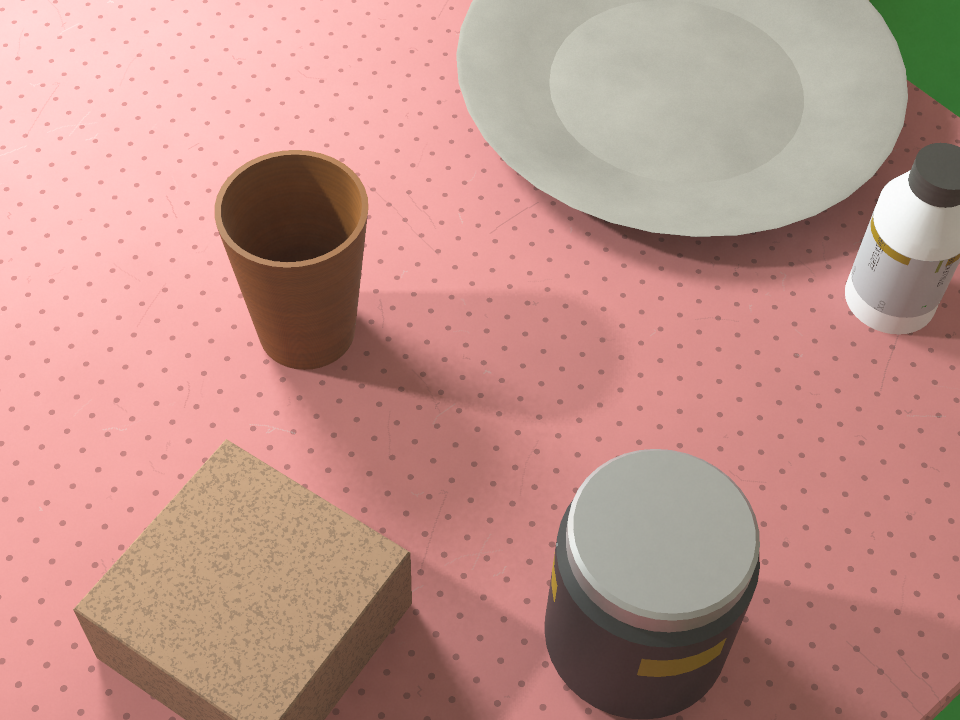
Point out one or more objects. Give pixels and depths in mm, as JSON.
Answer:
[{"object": "plate", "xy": [686, 105], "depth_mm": 847}, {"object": "box", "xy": [247, 597], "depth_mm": 610}]

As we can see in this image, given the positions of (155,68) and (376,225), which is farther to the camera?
(155,68)

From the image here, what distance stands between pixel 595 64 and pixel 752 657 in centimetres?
37.9

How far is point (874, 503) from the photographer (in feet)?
2.31

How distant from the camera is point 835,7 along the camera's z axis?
877mm

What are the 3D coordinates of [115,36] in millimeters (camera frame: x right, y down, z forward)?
(-220, -195, 873)

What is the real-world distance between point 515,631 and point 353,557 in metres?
0.09

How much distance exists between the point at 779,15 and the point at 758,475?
12.74 inches

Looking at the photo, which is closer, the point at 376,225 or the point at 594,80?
the point at 376,225

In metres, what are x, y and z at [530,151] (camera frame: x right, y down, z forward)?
(0.028, -0.116, 0.806)

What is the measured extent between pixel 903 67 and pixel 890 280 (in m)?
0.17

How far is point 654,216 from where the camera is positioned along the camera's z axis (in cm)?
77.9

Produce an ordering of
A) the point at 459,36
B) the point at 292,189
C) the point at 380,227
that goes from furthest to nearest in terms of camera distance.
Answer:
the point at 459,36
the point at 380,227
the point at 292,189

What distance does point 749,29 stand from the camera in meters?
0.89

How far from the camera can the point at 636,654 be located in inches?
22.72

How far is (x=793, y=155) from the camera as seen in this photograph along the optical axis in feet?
2.70

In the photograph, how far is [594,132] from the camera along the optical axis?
0.83 metres

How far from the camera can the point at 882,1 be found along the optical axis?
7.462ft
